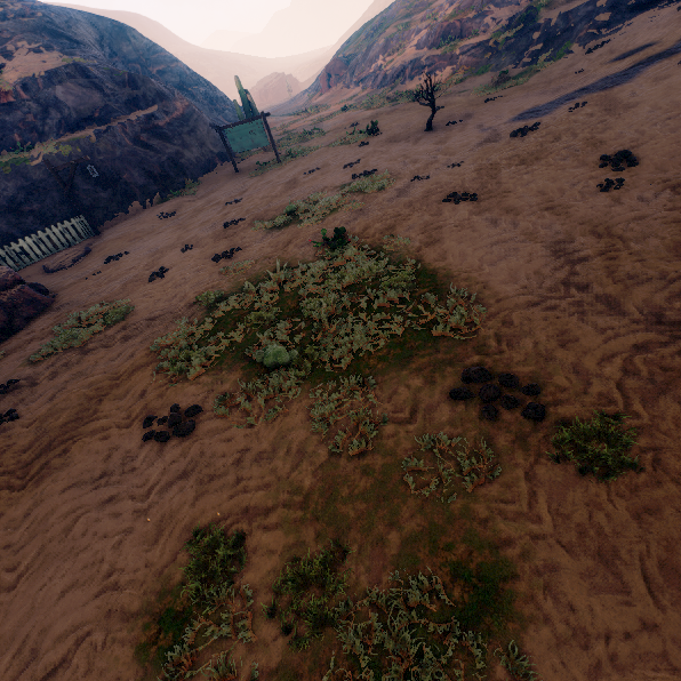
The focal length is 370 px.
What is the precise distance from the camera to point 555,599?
2.50m

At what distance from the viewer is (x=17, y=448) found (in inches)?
211

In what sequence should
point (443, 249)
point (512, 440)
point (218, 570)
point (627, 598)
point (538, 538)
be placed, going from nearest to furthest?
point (627, 598) → point (538, 538) → point (218, 570) → point (512, 440) → point (443, 249)

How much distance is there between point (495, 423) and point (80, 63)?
95.8 ft

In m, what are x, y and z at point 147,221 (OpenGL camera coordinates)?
(-7.95, 4.93, -14.99)

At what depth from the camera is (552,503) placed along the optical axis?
2973 mm

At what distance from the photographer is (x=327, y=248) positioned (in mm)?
8092

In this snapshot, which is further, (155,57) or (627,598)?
(155,57)

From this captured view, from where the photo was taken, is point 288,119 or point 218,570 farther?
point 288,119

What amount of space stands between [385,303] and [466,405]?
237 cm

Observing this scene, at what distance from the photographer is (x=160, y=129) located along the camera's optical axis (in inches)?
790

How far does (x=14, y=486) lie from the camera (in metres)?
4.75

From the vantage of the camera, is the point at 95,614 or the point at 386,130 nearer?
the point at 95,614

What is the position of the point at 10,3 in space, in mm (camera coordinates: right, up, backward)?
(-24647, 25163, -26998)

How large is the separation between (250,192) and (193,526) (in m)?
13.7

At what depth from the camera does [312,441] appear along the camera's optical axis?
4099 millimetres

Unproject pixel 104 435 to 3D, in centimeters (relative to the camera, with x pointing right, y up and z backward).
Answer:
(-332, -134, -511)

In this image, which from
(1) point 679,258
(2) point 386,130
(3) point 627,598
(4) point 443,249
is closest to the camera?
(3) point 627,598

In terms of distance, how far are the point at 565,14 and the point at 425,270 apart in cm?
2077

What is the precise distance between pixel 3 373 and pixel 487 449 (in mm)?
9336

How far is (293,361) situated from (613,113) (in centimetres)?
1033

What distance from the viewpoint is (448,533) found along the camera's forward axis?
9.86 feet

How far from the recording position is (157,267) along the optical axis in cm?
1026
